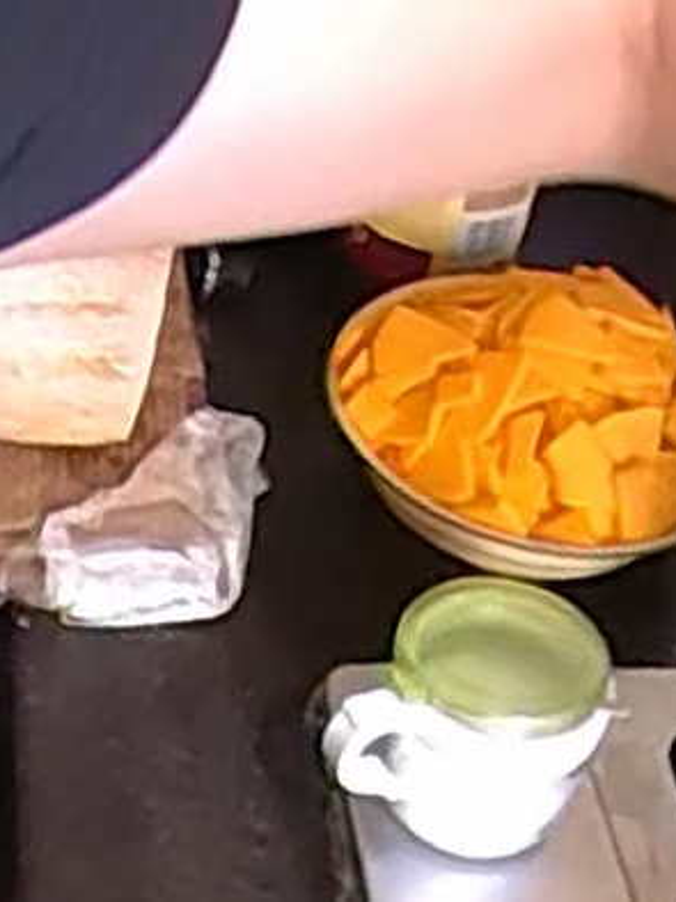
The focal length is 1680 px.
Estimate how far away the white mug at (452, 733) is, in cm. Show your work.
Endpoints: (557, 594), (406, 829)
True span ≈ 11.6 cm
Span in the image = √((557 - 406)² + (829 - 594)²) = 279 px
Depth = focal length · true span / span in the image = 1680 · 11.6 / 279 = 69.8 cm
